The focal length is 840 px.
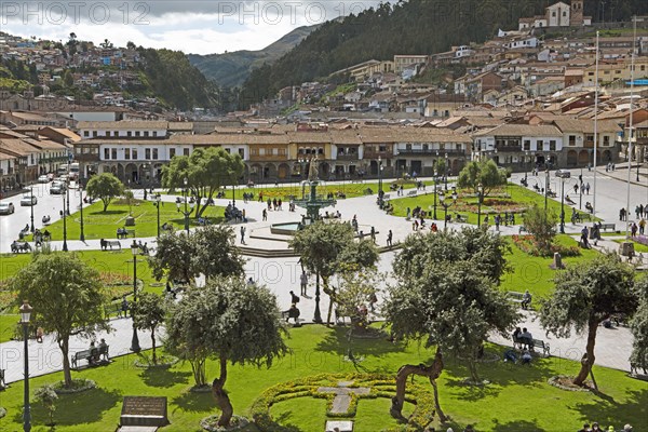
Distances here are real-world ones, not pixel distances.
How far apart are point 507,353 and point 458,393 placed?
314 cm

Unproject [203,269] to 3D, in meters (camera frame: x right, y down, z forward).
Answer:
(-3.83, 1.70, 26.67)

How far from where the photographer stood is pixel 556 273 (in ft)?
70.8

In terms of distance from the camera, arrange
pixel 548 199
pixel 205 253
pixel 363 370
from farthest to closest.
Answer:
pixel 548 199, pixel 205 253, pixel 363 370

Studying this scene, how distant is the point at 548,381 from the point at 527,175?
5784 cm

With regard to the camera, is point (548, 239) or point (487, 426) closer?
point (487, 426)

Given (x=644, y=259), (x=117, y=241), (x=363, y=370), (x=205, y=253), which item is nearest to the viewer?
(x=363, y=370)

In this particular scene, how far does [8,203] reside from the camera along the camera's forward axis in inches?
2371

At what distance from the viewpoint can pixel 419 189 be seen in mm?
70375

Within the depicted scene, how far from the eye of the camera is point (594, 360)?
2105cm

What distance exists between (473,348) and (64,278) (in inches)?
405

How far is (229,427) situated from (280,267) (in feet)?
66.1

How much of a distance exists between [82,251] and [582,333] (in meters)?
26.8

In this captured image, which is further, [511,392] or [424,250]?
[424,250]

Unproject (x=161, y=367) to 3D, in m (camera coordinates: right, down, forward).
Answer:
(-4.41, 4.11, 22.75)

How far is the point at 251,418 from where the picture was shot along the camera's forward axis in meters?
18.8

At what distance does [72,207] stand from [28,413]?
48.2m

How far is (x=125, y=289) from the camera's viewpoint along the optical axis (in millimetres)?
32500

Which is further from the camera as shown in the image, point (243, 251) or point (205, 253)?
point (243, 251)

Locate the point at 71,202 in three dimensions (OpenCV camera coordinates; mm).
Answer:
(-19851, -1063, 66062)

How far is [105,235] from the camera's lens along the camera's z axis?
47719 millimetres

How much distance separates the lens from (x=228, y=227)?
96.7 ft

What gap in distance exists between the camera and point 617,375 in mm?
21609
